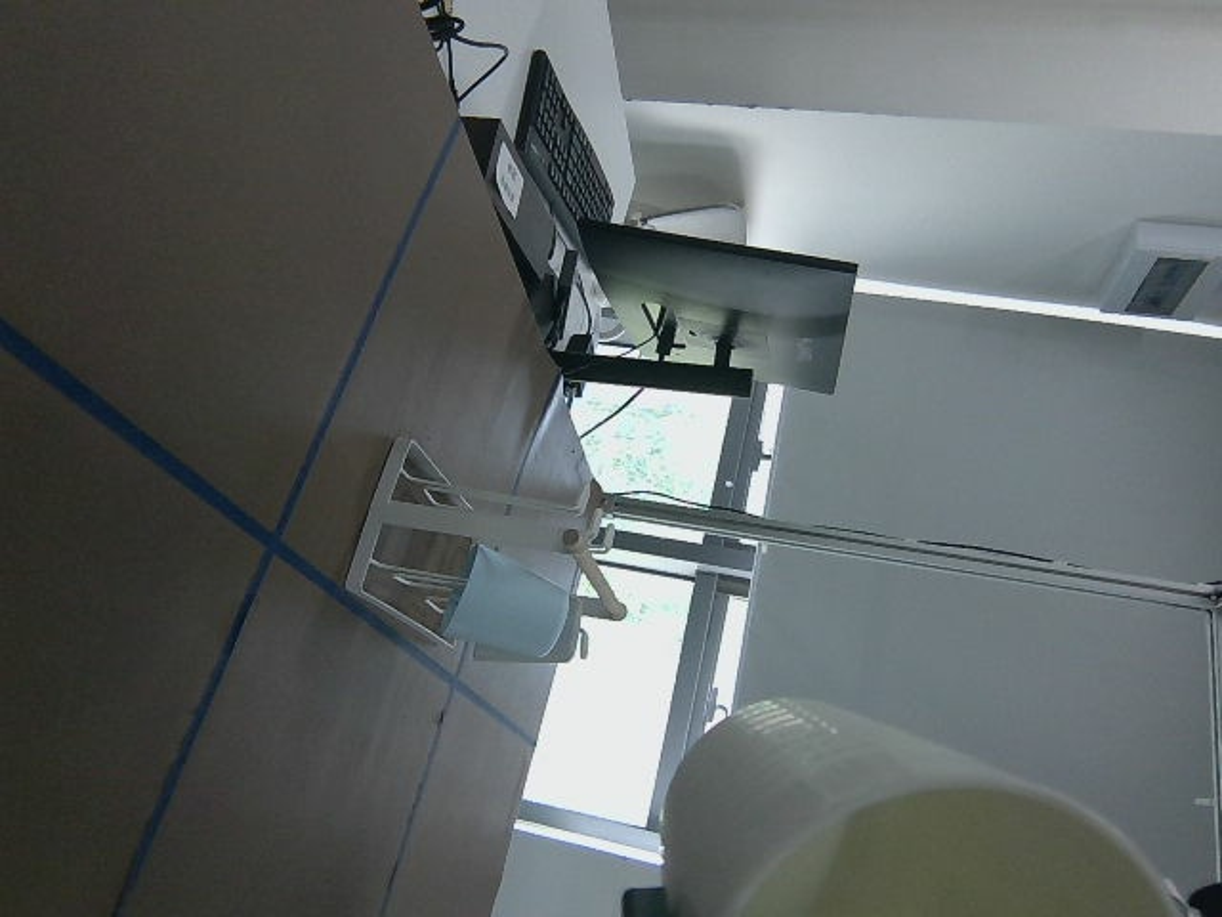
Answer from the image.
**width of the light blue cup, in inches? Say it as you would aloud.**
three inches

